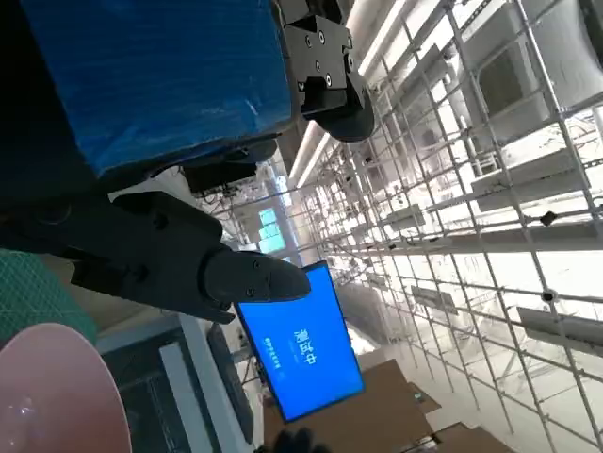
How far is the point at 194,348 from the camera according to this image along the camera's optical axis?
1044mm

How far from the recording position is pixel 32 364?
1.035ft

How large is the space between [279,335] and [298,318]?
0.270 feet

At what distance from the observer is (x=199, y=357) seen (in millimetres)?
1045

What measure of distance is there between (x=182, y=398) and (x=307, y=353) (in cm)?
41.7

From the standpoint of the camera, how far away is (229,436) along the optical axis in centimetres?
104.8

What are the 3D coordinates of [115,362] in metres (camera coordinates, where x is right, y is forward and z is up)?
(-0.549, 1.090, -0.398)

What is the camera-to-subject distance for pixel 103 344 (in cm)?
106.8

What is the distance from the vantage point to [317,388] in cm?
125.7

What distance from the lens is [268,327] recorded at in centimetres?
120.3

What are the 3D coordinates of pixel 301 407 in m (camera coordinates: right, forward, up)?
(0.006, 1.247, -0.604)

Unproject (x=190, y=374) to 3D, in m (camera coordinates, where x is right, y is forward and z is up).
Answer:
(-0.313, 1.051, -0.415)

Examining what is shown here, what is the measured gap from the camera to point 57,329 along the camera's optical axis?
0.322 metres

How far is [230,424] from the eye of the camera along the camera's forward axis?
105.2 centimetres
